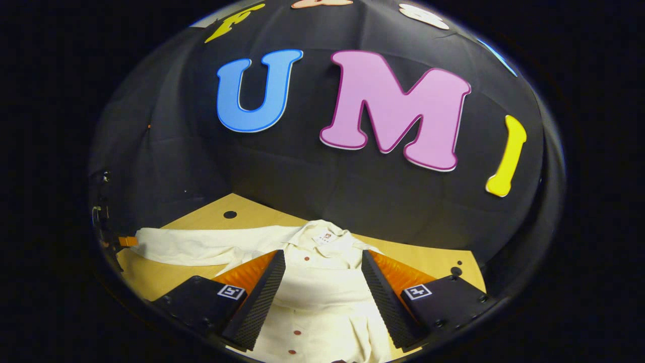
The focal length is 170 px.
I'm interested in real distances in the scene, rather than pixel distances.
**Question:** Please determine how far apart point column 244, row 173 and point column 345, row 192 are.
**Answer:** About 37.6 centimeters apart.

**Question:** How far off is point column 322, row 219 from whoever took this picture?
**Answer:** Looks like 53.7 centimeters.

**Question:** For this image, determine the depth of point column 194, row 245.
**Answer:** Around 32.6 centimeters.

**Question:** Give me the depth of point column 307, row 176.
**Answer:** It's roughly 46.6 centimeters from the lens.

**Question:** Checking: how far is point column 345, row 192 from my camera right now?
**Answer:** Its depth is about 45.1 centimeters.

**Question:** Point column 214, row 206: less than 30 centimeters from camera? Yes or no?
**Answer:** No

